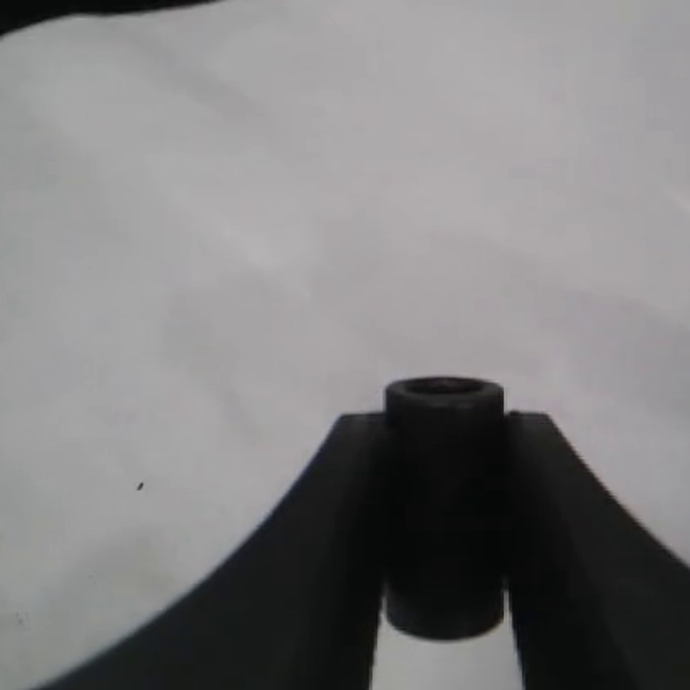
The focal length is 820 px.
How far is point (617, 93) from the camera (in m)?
0.69
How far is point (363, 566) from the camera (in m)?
0.09
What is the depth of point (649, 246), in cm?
67.9
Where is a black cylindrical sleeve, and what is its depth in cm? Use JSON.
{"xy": [443, 507], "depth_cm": 10.6}
